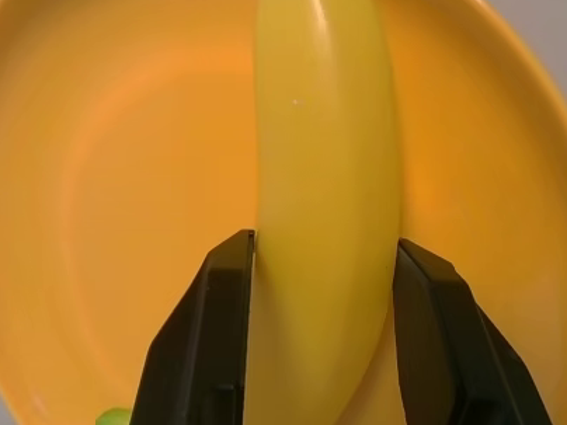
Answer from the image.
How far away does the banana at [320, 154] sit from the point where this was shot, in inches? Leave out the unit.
4.4
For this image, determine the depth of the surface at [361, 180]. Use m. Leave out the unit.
0.112
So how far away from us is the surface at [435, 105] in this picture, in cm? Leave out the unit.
12.7
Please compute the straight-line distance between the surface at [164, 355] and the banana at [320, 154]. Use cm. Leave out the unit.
5.0
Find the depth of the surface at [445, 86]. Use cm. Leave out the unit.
12.5
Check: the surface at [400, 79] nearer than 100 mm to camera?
Nope
